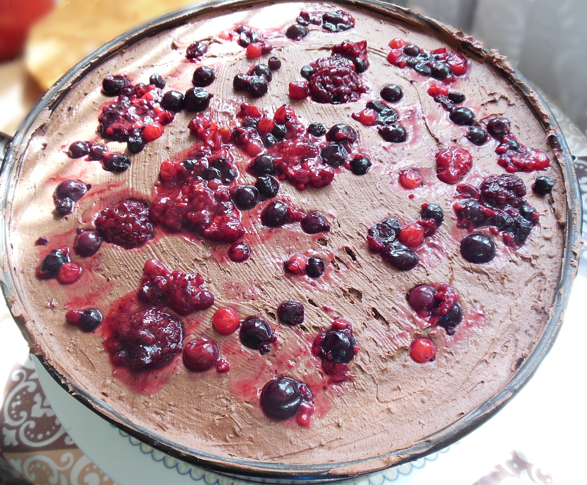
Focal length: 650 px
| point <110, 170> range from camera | 29.1 cm |
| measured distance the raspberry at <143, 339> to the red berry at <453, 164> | 15.3 cm |
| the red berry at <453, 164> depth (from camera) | 28.9 cm |
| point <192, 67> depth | 32.4 cm |
